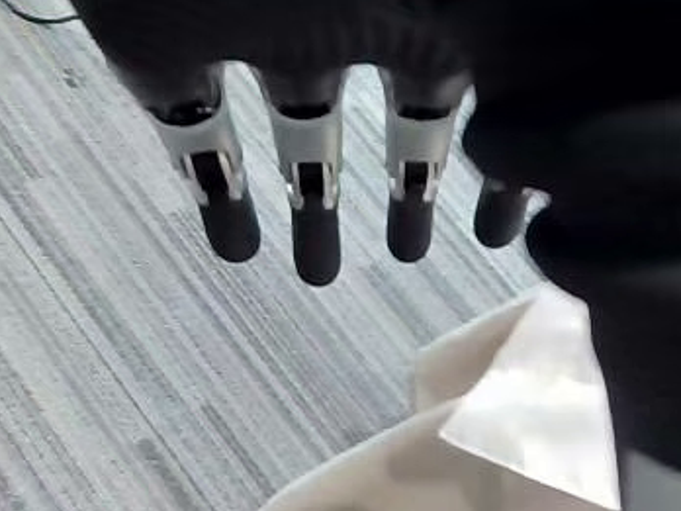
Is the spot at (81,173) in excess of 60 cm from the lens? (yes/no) yes
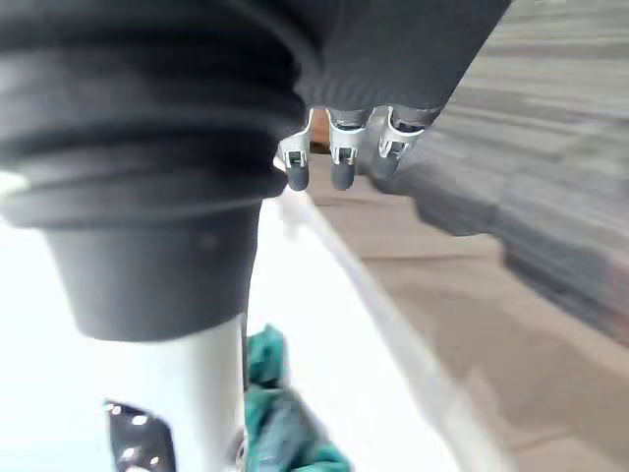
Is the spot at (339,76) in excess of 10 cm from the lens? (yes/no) no
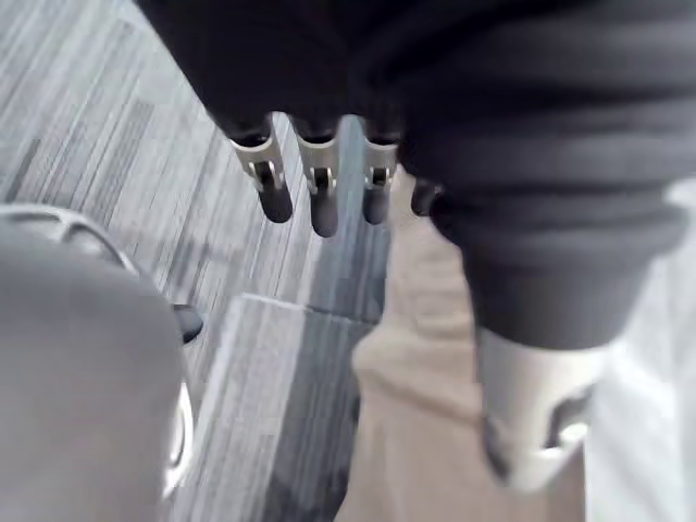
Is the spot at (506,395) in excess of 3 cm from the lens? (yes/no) yes
